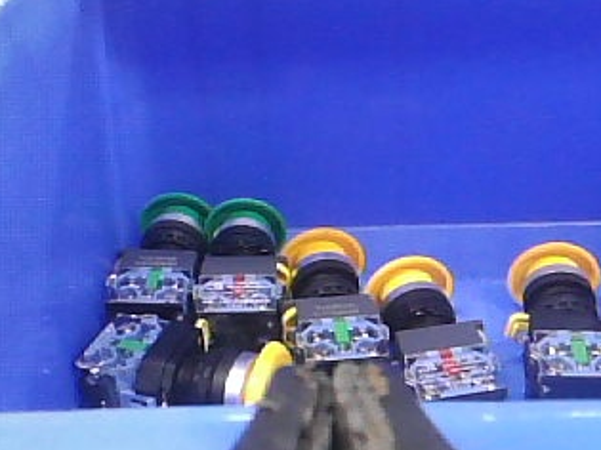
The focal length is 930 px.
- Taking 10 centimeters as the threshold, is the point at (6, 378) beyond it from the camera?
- Yes.
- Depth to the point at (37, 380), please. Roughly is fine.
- The camera is 32 centimeters from the point at (37, 380).
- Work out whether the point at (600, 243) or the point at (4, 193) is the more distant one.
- The point at (600, 243) is more distant.
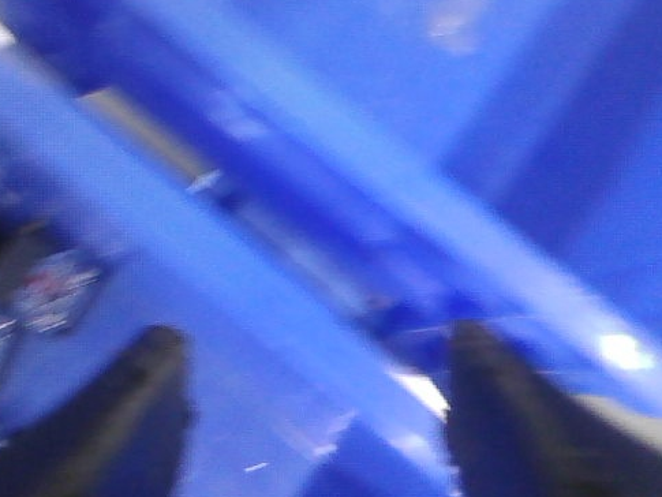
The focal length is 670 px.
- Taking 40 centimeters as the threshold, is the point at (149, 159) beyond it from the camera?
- No.
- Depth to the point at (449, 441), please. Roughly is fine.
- The camera is 12 centimeters from the point at (449, 441).
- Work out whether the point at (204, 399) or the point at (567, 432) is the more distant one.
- The point at (204, 399) is more distant.
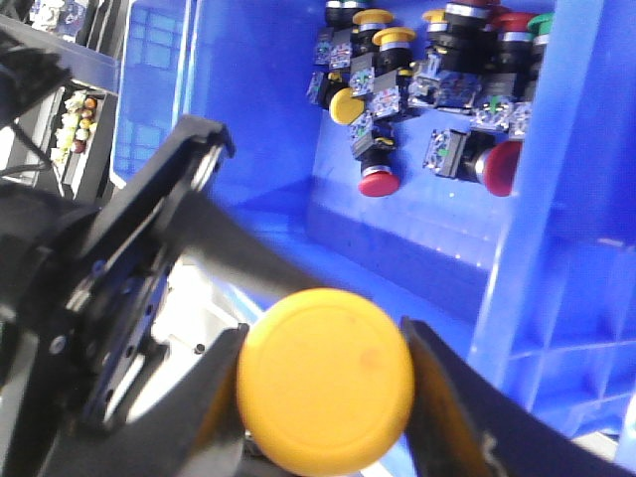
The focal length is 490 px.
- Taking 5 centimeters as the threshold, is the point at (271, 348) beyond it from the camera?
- Yes.
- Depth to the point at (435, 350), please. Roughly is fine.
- The camera is 10 centimeters from the point at (435, 350).
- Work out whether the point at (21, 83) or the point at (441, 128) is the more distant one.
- The point at (441, 128) is more distant.
